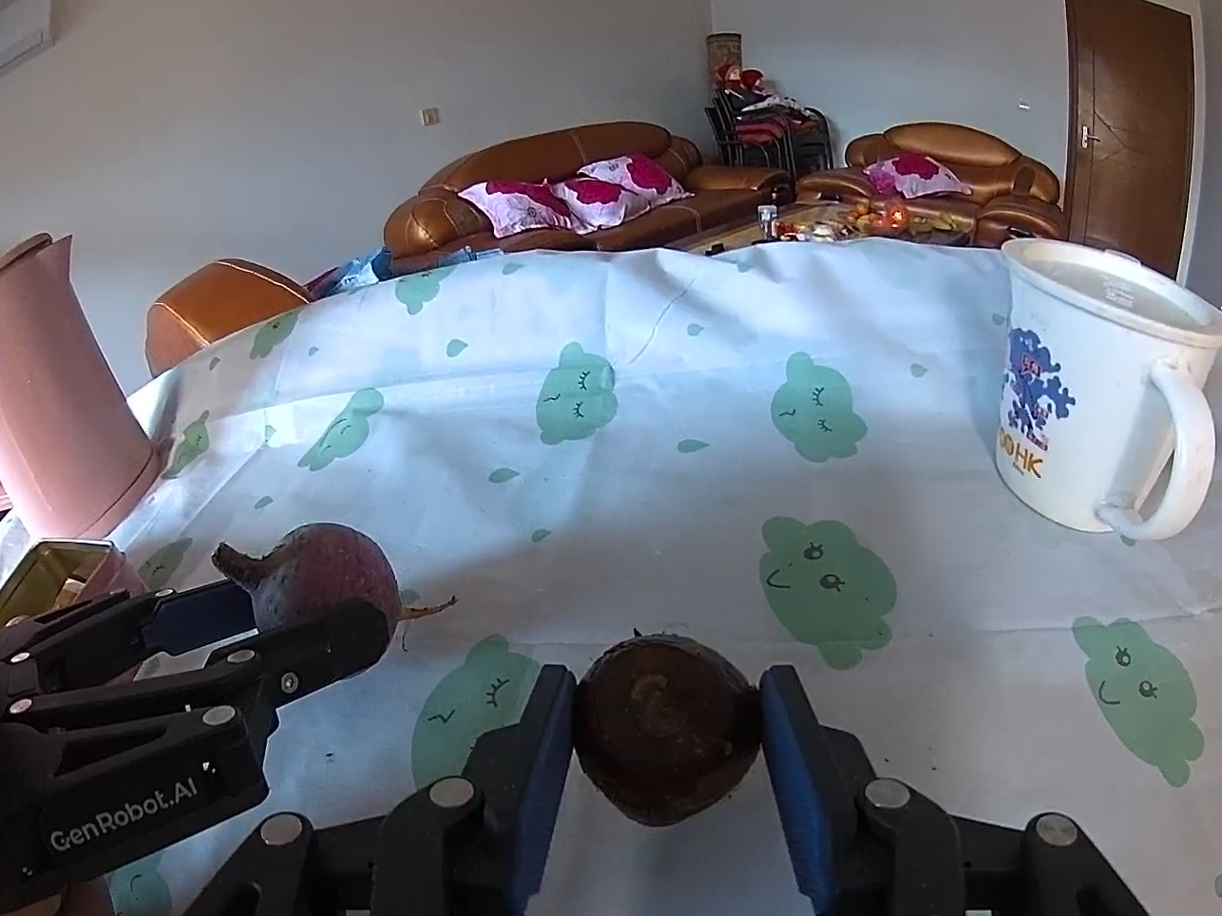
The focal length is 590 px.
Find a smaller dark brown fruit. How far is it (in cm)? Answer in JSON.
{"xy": [666, 737], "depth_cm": 10.9}
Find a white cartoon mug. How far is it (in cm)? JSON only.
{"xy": [1098, 393], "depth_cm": 15.5}
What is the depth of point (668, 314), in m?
0.293
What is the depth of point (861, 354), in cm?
27.0
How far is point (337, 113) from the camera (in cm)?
177.8
